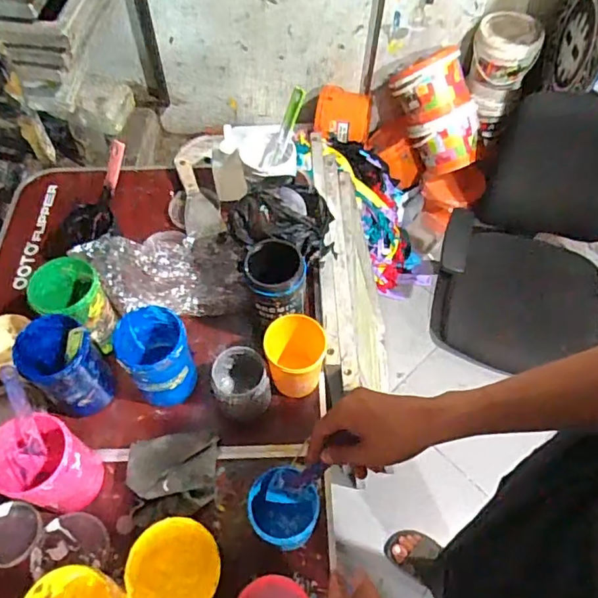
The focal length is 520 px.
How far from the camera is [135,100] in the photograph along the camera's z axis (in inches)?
72.06

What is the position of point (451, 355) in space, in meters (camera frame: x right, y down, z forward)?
(0.457, 0.171, 1.565)

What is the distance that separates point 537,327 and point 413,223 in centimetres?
50.5

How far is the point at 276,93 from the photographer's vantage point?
185.0 centimetres

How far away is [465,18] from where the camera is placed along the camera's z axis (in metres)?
1.51

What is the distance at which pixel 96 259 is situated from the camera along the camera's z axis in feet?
2.64

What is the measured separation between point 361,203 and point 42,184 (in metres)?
0.90

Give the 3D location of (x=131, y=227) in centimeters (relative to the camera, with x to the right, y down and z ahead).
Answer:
(-32.5, -13.9, 100.8)

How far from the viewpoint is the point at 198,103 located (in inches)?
74.74

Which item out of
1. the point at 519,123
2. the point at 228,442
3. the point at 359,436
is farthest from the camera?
the point at 519,123

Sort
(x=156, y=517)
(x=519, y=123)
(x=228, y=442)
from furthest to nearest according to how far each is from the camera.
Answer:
(x=519, y=123) → (x=228, y=442) → (x=156, y=517)

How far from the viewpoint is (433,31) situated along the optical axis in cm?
156.5

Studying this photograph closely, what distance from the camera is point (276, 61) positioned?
5.721 feet

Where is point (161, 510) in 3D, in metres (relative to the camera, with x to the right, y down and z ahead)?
(-0.177, 0.272, 0.670)

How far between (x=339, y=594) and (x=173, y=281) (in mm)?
593

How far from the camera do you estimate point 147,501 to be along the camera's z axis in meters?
0.68

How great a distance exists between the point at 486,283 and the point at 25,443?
1.38 metres

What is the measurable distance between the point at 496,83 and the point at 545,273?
23.58 inches

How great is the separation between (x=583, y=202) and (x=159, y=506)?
5.013 feet

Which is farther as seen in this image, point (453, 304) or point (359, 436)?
point (453, 304)

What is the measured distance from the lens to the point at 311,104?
5.983 feet

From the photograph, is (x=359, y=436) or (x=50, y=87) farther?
(x=50, y=87)

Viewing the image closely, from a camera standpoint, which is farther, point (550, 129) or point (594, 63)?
point (550, 129)
